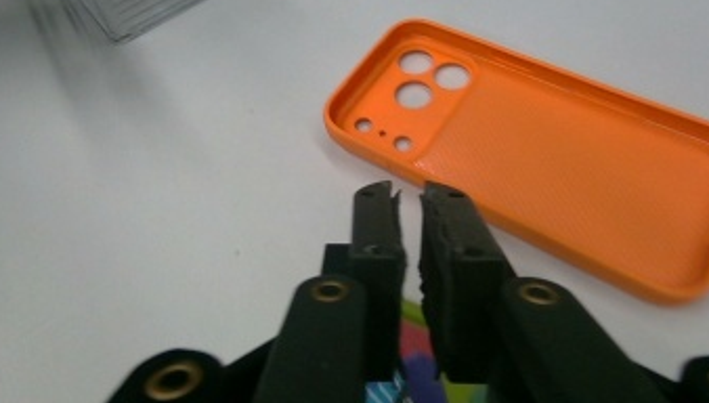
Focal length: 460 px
| 3D dist the spot at pixel (259, 166) to the spot at pixel (294, 51) | 72 mm |
| depth of the spot at pixel (271, 76) | 229 mm |
| the spot at pixel (649, 135) vs the spot at pixel (632, 34) closest | the spot at pixel (649, 135) |
